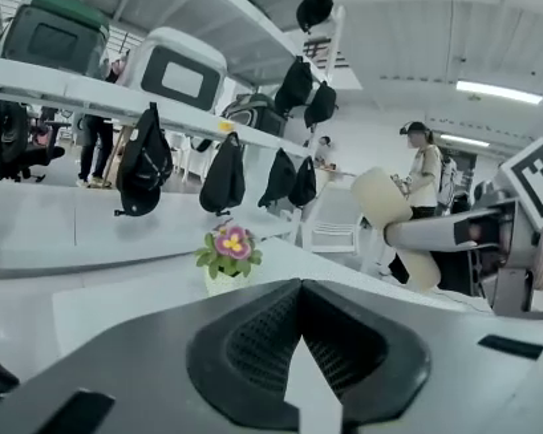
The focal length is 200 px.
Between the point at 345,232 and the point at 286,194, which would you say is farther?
the point at 345,232

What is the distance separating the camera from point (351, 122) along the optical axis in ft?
13.600

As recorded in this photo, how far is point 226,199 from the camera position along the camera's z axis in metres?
0.604

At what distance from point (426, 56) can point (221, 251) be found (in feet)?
11.116

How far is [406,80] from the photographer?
244.1cm

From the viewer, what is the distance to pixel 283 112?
2.520 feet

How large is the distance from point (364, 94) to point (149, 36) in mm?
4177

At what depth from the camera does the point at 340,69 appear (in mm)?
3167

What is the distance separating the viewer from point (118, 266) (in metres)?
0.502

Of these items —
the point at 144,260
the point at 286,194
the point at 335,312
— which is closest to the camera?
the point at 335,312

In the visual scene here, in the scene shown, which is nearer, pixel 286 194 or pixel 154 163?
pixel 154 163

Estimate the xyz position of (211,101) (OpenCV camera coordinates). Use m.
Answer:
(-0.209, -0.377, 0.593)

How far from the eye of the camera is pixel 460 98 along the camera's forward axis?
7.450ft

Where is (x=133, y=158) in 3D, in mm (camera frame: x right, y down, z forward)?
(-316, -121, 403)

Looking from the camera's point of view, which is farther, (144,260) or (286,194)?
(286,194)

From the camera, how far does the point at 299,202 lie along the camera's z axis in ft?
3.442

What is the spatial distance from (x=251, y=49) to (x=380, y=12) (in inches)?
79.21

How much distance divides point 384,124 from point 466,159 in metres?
2.603

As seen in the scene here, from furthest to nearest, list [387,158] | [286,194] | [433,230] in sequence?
[387,158] > [286,194] > [433,230]

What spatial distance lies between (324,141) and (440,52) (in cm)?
315.1

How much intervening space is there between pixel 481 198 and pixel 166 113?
63.4 centimetres

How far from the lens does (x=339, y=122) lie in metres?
4.304

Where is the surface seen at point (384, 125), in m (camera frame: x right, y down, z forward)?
(2.513, -2.011, 3.737)
